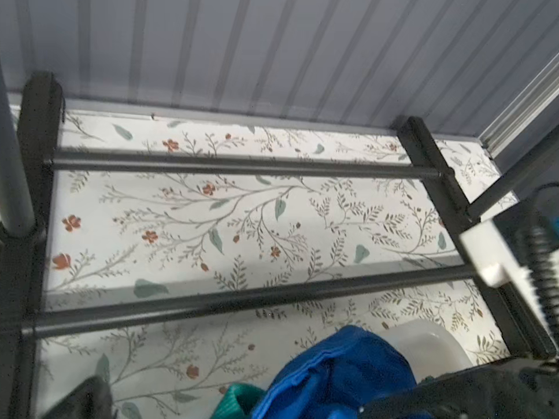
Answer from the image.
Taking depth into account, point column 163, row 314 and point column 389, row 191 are 14.9 inches apart.
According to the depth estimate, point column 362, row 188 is 22.5 inches from the camera.
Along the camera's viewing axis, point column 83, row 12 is 16.5 inches out.
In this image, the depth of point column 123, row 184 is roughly 17.3 inches.
